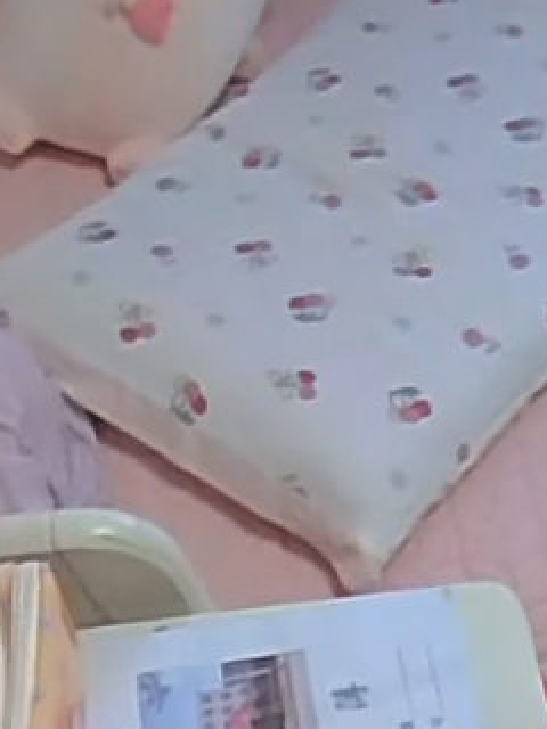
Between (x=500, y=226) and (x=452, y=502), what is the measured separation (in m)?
0.26

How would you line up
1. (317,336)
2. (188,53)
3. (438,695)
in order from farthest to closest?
(188,53)
(317,336)
(438,695)

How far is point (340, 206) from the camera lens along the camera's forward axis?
113.9 cm

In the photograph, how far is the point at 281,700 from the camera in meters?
0.61

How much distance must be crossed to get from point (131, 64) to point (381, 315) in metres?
0.36

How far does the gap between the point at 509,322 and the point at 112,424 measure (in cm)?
32.6

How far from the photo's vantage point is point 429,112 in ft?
3.94

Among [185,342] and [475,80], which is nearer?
[185,342]

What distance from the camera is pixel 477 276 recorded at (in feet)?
3.52

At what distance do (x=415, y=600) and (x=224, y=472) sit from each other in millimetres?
355

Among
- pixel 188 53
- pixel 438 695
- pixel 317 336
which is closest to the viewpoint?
pixel 438 695

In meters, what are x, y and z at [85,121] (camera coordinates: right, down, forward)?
(-0.175, -0.224, 1.256)

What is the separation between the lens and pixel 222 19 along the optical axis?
1.23m

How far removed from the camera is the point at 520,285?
1.07 m

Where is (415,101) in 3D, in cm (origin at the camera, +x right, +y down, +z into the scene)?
(12.9, -23.5, 121.3)

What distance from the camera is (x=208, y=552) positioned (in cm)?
105.5

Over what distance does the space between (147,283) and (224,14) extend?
0.32 metres

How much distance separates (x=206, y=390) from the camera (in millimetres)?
1005

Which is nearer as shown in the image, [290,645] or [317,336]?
[290,645]

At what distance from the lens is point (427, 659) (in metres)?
0.62

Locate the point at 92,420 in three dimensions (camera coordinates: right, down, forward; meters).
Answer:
(-0.146, 0.046, 1.056)

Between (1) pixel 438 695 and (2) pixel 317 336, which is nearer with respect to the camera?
(1) pixel 438 695

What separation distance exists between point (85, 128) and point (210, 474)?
424 millimetres
